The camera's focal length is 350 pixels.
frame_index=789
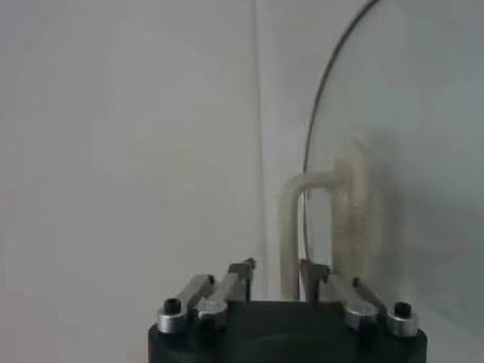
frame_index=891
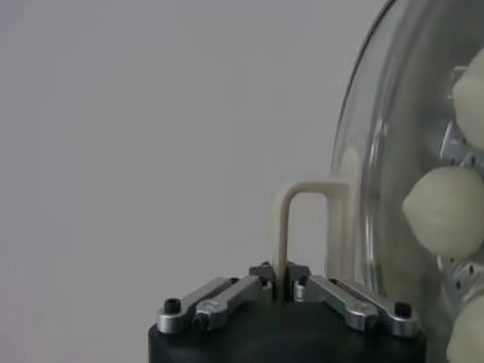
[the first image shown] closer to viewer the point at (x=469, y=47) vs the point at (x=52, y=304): the point at (x=469, y=47)
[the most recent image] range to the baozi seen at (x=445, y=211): 0.250 m
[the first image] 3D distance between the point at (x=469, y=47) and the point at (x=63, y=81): 0.498 m
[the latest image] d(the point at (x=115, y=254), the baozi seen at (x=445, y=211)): 0.434 m
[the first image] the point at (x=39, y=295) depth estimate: 0.504 m
